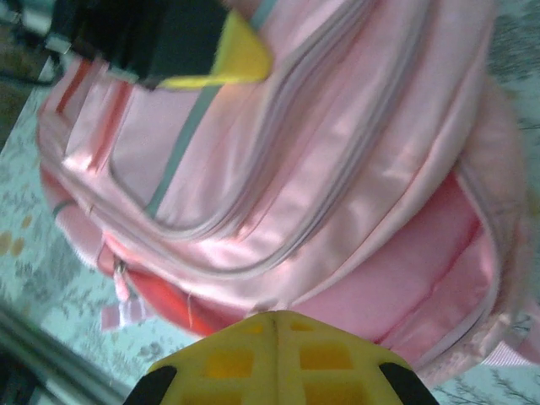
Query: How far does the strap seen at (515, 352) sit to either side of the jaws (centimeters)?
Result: right by 15.5 cm
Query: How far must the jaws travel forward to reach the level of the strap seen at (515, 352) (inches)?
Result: 3.1 in
